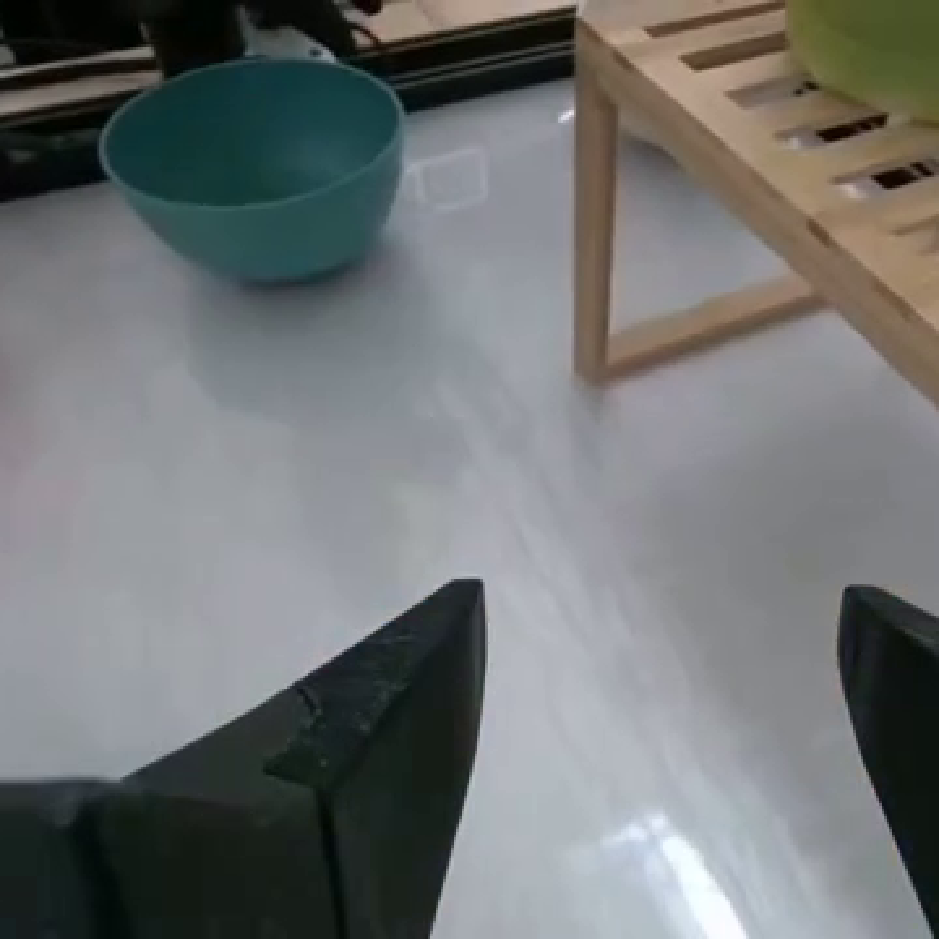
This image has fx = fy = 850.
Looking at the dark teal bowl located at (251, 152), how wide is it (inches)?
5.8in.
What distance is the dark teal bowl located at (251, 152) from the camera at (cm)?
50.3cm.
